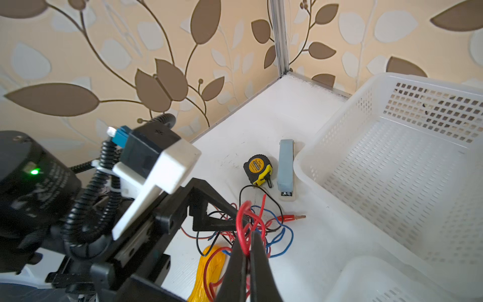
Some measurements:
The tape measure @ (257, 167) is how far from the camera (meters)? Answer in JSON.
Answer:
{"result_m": 0.436}
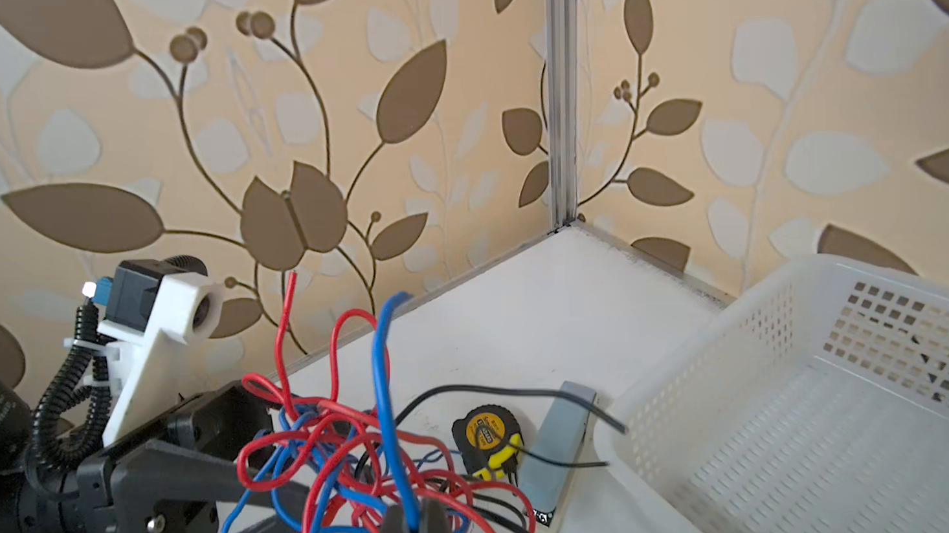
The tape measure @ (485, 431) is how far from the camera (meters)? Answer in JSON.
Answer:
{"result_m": 0.460}
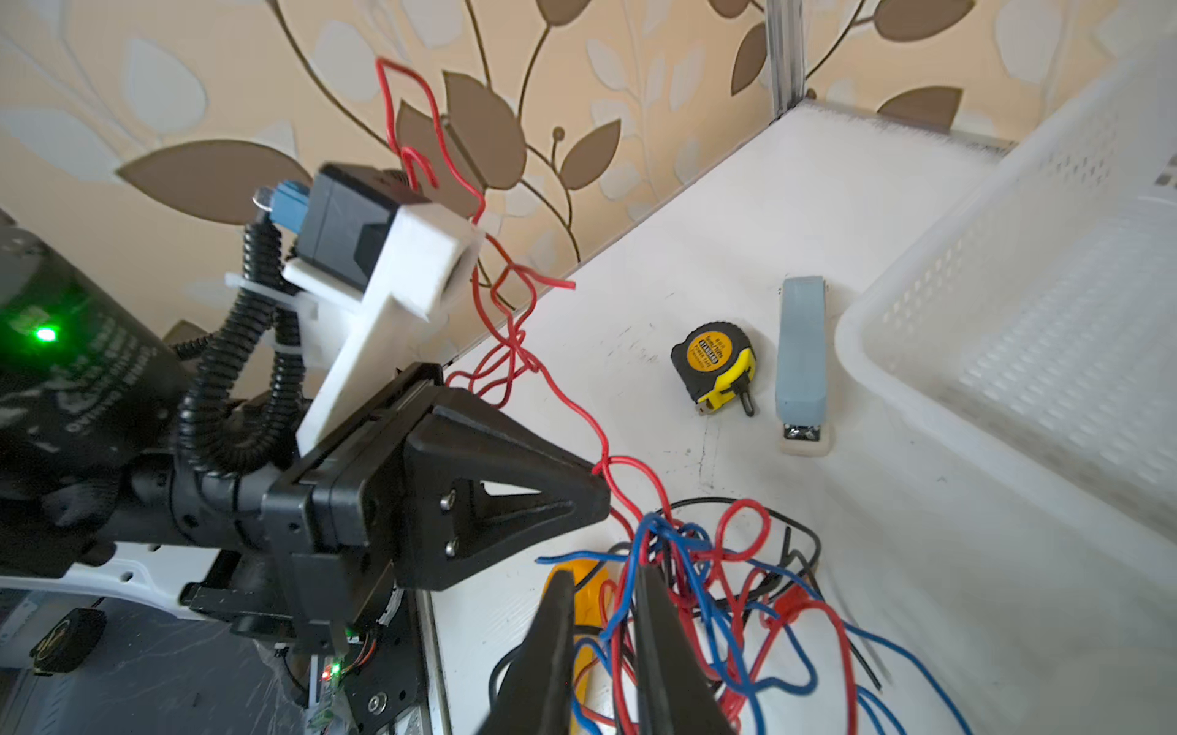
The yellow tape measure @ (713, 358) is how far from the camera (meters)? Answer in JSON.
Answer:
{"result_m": 0.369}
